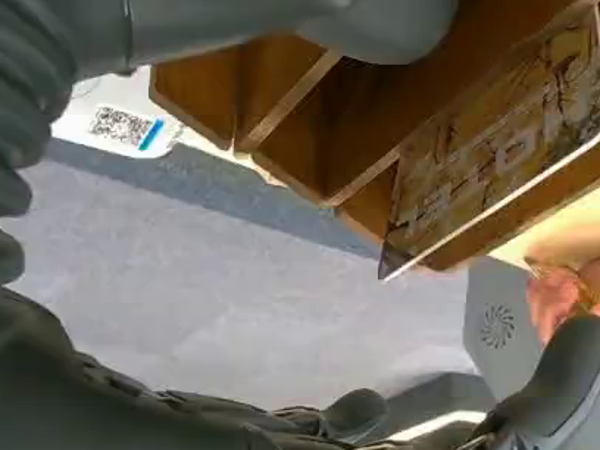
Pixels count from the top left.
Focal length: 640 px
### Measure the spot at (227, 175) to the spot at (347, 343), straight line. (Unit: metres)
Roughly 1.32 m in a straight line.

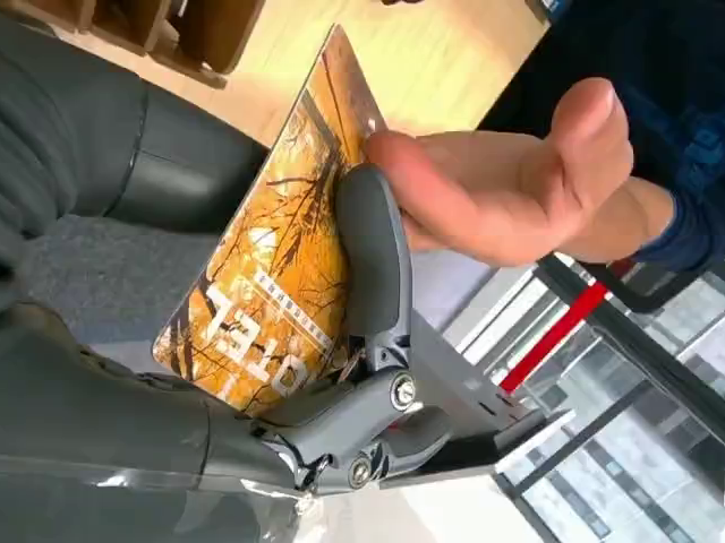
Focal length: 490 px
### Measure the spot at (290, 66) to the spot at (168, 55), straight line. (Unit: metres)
Roughly 0.20 m in a straight line.

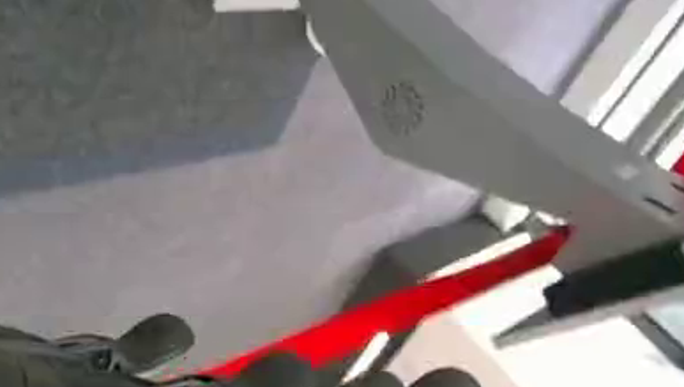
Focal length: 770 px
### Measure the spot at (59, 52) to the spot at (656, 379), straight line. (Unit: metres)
Roughly 3.19 m in a straight line.

